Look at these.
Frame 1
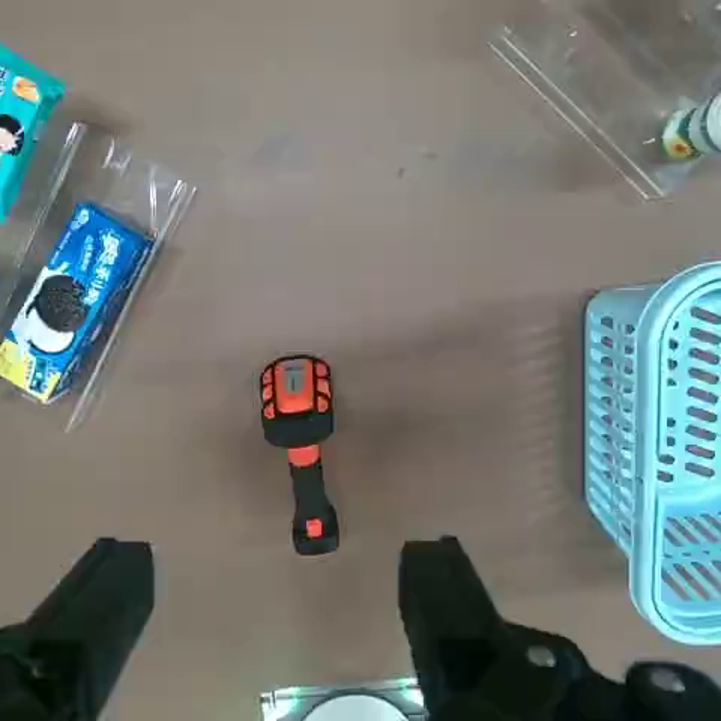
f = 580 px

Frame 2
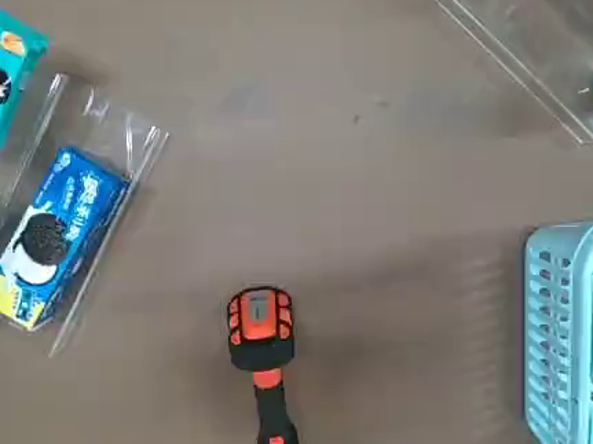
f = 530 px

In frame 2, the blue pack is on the left.
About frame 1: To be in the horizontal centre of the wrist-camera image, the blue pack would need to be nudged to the right.
